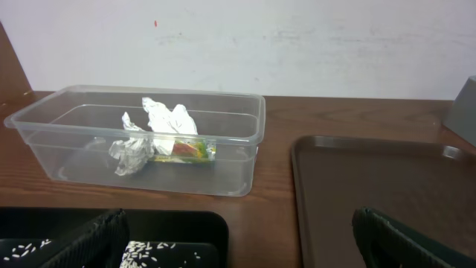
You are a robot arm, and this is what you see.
Query: How far must the fingertips go to be at the yellow-green wrapper seen at (192, 150)? Use a full sentence.
Result: From the end effector fingertips to the yellow-green wrapper seen at (192, 150) it is 196 mm.
